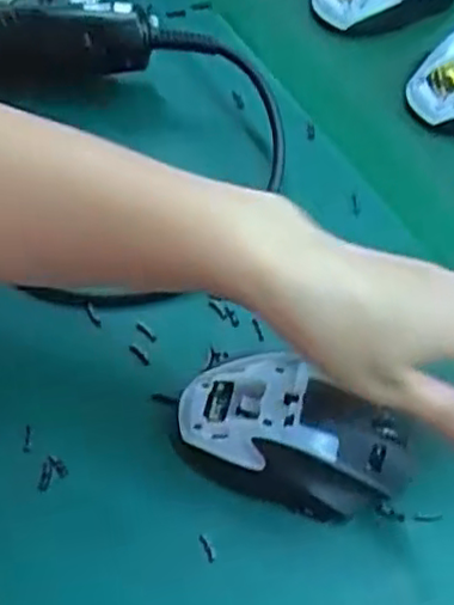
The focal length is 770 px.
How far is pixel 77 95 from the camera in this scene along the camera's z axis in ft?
1.661

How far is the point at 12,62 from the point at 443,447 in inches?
13.25

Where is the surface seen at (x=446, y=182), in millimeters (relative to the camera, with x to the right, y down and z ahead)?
(138, -74, 493)

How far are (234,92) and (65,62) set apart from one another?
0.343 ft

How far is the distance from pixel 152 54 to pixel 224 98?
5.3 cm

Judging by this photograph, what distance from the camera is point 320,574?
350 millimetres

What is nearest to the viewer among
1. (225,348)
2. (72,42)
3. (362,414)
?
(362,414)

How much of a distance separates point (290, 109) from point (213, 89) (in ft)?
0.167

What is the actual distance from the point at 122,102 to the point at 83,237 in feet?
0.697

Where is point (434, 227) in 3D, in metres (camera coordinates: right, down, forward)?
(0.130, -0.046, 0.487)

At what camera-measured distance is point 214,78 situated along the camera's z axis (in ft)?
1.652

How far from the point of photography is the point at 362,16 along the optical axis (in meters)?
0.561

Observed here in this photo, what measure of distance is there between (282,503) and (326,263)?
12.8 centimetres

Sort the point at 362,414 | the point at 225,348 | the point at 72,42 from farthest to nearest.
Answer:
the point at 72,42 > the point at 225,348 > the point at 362,414

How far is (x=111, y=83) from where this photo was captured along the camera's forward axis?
19.77 inches

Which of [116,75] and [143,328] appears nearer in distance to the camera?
[143,328]

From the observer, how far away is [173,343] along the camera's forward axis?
0.419 m

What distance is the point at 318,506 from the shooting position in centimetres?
35.7

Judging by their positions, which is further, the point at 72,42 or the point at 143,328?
the point at 72,42

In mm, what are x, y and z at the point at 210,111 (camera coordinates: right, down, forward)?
(-9, -121, 521)

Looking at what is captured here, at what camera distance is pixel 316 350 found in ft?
0.975

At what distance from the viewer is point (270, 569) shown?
351 mm

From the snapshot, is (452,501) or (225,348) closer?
(452,501)
